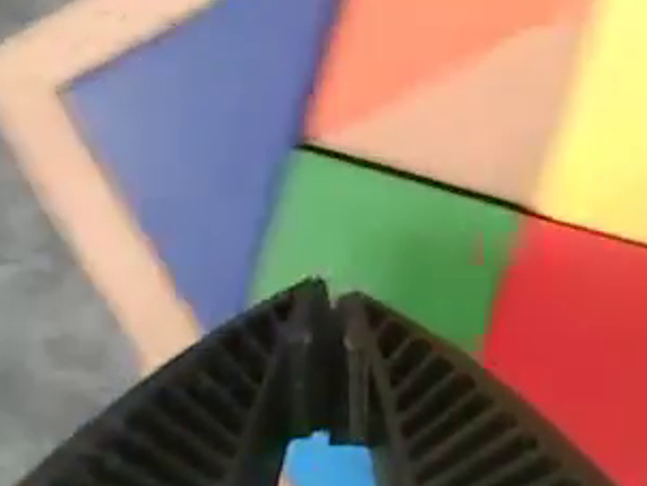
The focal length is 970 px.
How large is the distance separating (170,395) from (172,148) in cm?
6.1

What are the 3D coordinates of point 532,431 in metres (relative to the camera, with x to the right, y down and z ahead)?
(0.022, 0.019, 0.102)

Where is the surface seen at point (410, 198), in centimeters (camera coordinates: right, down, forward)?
(1.4, -0.7, 15.7)

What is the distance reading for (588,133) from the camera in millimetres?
154

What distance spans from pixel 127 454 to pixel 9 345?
0.073 metres

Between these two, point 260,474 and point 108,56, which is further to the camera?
point 108,56

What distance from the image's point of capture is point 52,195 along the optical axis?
0.159 meters

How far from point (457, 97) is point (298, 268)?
3.8 centimetres

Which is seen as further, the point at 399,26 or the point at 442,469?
the point at 399,26

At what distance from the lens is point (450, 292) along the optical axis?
6.30 inches

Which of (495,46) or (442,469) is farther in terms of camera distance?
(495,46)

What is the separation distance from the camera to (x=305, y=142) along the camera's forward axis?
6.17 inches

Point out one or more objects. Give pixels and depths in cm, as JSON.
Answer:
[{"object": "square wooden tray", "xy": [39, 110], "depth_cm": 15.7}]

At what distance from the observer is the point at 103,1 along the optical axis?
0.503 ft

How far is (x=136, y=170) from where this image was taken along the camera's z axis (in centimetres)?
15.8

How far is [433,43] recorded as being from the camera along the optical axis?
154mm

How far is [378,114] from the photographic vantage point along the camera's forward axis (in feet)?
0.512

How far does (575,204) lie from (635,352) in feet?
0.088
